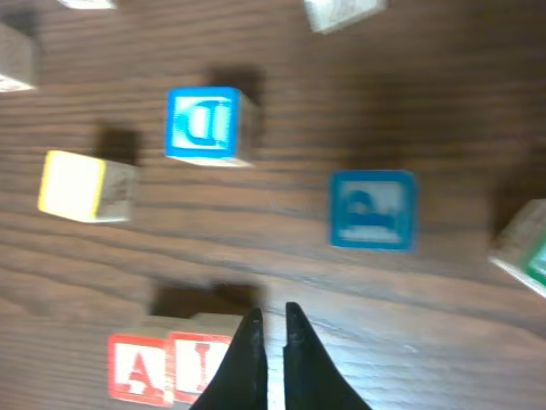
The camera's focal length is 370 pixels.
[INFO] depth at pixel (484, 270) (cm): 15.6
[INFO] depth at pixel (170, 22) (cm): 19.4
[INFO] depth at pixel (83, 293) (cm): 20.3
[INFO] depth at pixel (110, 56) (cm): 20.2
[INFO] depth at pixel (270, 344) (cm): 17.7
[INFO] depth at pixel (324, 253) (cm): 17.2
